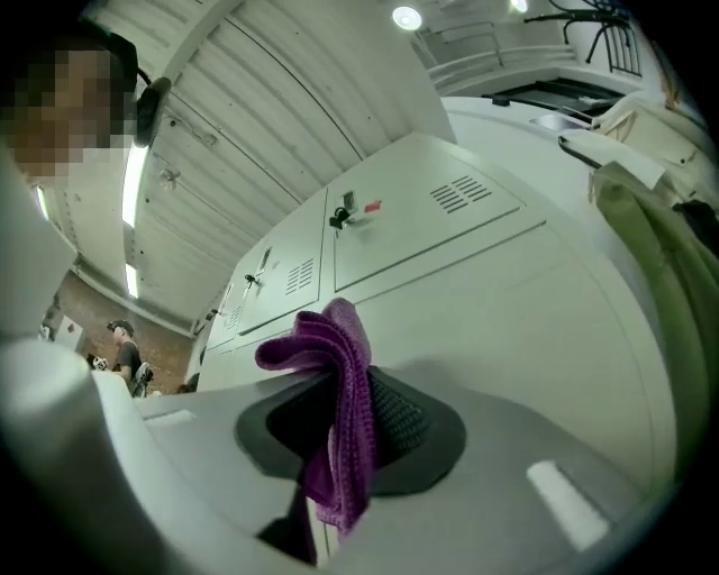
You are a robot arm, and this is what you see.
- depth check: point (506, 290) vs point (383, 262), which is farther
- point (383, 262)
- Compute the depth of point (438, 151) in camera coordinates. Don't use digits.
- twenty-eight centimetres
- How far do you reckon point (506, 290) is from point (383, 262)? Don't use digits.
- fourteen centimetres
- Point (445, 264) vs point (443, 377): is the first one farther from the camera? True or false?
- true
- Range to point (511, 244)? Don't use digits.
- thirteen centimetres
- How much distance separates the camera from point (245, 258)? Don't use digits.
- sixty-seven centimetres
